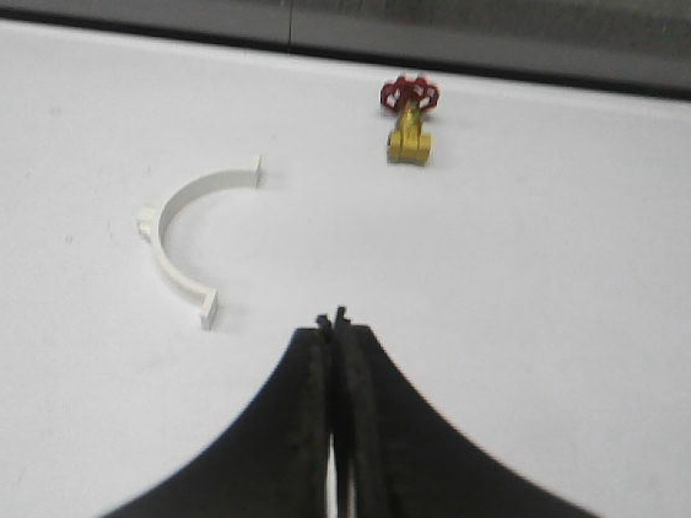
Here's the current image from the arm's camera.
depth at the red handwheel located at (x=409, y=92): 515 mm
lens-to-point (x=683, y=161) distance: 552 mm
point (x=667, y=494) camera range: 376 mm
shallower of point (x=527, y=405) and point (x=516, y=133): Point (x=527, y=405)
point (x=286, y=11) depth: 547 mm
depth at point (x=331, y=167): 501 mm
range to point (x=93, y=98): 514 mm
